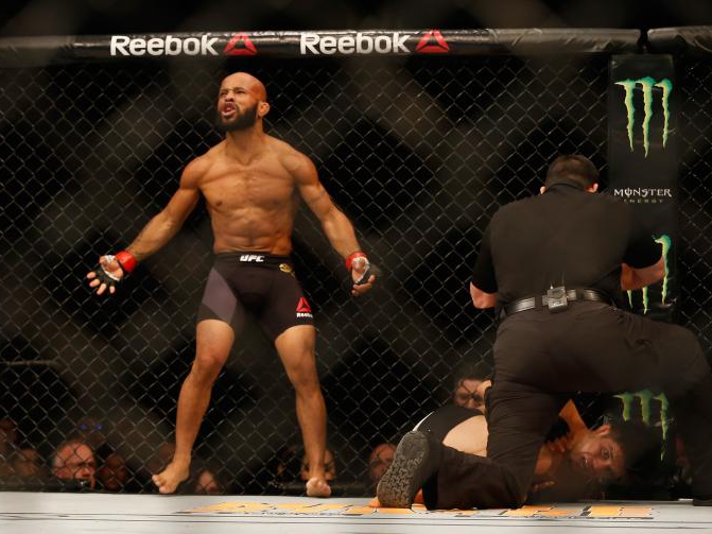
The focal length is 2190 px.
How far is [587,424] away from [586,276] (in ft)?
9.51

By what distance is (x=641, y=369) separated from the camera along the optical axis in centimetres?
482

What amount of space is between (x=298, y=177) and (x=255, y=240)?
0.75ft

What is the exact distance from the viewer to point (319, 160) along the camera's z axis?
804 cm

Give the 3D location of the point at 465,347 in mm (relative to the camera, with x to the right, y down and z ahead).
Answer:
(400, 295, 7999)

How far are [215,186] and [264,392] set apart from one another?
1529 millimetres

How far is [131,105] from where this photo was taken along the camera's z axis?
813 centimetres

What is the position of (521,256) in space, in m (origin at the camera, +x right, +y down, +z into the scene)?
(0.38, -0.02, 5.03)

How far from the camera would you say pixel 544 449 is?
560 centimetres

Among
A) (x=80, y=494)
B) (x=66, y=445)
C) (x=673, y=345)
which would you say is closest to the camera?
(x=673, y=345)

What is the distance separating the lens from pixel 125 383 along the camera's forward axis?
813cm

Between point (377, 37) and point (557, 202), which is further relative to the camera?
point (377, 37)

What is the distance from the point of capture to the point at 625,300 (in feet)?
19.7

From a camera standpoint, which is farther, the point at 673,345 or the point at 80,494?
the point at 80,494

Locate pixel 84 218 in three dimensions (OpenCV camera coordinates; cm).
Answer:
(-104, -19, 834)

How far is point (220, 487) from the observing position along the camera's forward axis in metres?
7.09

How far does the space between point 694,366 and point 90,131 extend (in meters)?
3.90

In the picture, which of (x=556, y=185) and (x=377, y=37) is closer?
(x=556, y=185)

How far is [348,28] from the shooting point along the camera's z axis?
800 centimetres

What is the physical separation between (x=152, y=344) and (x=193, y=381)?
88.5 inches

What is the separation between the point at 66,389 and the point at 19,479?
0.99 m

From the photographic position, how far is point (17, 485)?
21.8ft

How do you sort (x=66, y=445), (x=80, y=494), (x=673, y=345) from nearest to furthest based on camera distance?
(x=673, y=345) → (x=80, y=494) → (x=66, y=445)
